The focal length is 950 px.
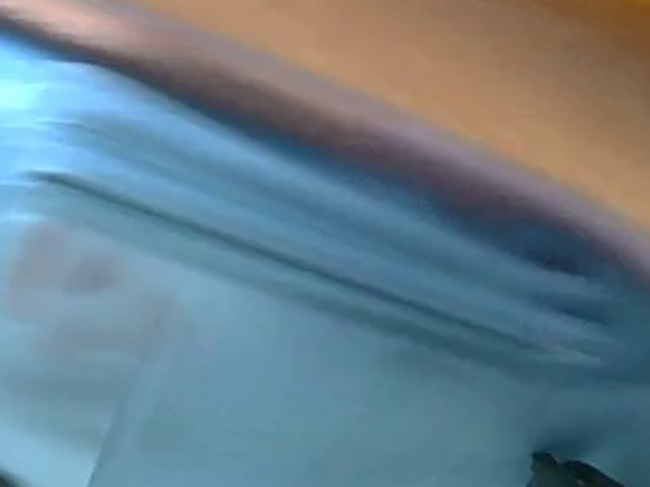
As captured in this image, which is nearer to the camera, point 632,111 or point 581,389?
point 581,389

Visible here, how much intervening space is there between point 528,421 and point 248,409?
27 millimetres

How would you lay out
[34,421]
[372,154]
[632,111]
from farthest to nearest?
[632,111]
[34,421]
[372,154]

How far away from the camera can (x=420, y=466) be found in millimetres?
103

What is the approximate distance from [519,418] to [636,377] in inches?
0.46

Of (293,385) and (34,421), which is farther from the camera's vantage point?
(34,421)

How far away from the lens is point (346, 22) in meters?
0.533

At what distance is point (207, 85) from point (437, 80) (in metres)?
0.433

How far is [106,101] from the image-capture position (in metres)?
0.075

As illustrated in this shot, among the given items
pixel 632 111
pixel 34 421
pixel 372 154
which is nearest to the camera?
pixel 372 154

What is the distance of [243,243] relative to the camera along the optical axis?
0.272 ft

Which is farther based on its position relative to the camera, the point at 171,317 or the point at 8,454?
the point at 8,454

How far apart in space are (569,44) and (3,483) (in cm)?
40.3

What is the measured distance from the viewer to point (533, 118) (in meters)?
0.473

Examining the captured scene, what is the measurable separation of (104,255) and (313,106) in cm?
2.4

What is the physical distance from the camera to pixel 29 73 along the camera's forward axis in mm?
75

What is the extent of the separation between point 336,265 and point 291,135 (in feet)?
0.041

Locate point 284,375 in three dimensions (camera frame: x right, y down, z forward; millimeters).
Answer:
(-4, 13, 94)

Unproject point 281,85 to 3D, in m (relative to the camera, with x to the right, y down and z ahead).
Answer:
(-0.004, -0.013, 0.079)

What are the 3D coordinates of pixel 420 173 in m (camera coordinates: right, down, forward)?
(0.008, -0.006, 0.083)

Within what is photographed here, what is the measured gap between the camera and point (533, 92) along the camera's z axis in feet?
1.565

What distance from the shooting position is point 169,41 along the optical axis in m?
0.076

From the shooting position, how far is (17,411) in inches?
4.55
